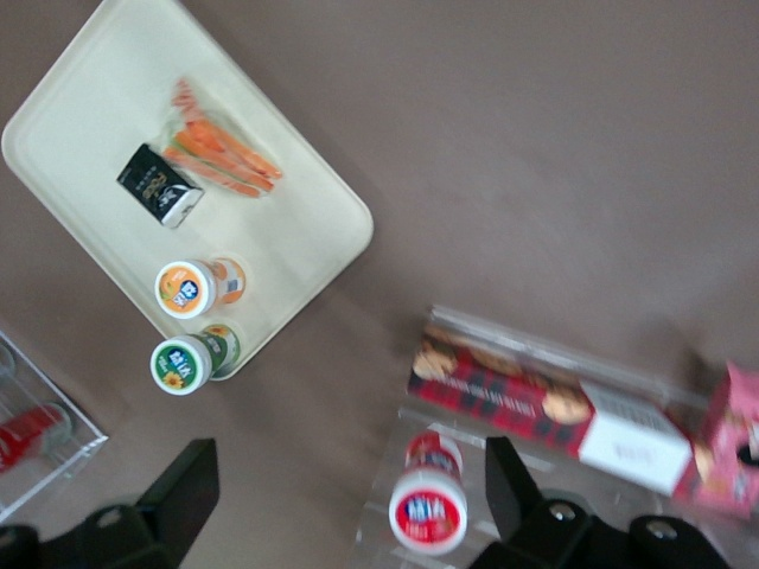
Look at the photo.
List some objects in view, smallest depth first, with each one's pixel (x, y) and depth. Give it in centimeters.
1. orange white small bottle: [427, 505]; 31.7 cm
2. red cookie box: [626, 436]; 34.9 cm
3. pink package: [727, 455]; 38.5 cm
4. orange white small bottle: [186, 288]; 42.1 cm
5. green white small bottle: [180, 365]; 43.0 cm
6. clear plastic bin: [617, 500]; 46.2 cm
7. bag of carrots: [199, 145]; 46.5 cm
8. white tray: [106, 95]; 49.9 cm
9. red bottle: [37, 430]; 50.8 cm
10. clear plastic bin: [24, 387]; 54.9 cm

